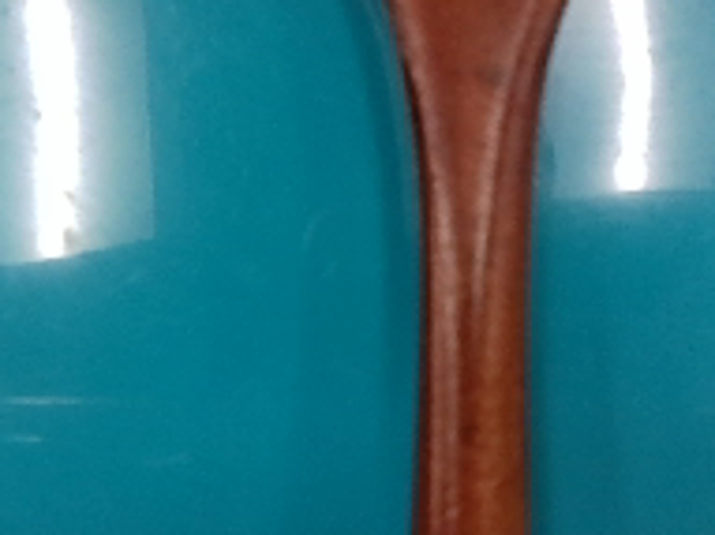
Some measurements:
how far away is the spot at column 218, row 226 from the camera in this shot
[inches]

Close to 4 in.

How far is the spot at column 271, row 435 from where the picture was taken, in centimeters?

It's 9 cm away.

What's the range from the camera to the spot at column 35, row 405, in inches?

4 in.

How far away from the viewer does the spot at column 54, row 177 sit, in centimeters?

I'd say 9 cm.

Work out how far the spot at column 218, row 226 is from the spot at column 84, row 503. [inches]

Approximately 1 in.

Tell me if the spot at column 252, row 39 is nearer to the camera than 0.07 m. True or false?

False

